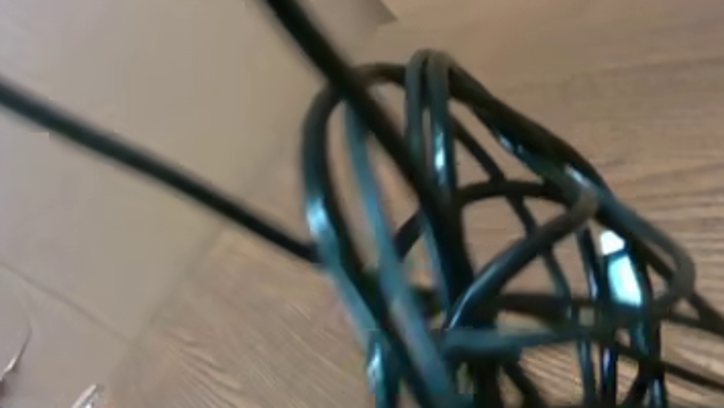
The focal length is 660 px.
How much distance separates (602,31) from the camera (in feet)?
1.83

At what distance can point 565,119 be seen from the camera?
51.5 cm

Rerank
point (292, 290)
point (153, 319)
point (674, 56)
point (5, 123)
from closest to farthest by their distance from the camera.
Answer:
point (674, 56) → point (292, 290) → point (5, 123) → point (153, 319)

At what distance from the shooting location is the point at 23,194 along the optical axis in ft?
2.84

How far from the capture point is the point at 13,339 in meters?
0.87

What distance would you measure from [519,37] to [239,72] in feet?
1.50

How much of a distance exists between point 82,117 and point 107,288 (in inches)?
8.81

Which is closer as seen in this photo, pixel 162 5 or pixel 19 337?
pixel 19 337

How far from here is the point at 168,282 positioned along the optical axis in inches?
37.23

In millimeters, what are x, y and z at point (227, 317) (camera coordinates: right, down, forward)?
(-146, 126, 750)

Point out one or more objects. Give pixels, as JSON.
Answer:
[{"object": "knot", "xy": [500, 321]}]

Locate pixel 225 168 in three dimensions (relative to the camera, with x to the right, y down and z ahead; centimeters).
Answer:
(-19.1, -5.0, 97.8)

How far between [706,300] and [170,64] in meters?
0.79

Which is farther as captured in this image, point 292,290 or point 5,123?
point 5,123

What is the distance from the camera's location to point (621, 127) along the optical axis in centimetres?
45.8

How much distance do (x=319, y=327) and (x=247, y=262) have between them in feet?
0.81

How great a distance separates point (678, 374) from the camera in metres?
0.30

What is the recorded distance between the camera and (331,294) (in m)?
0.61
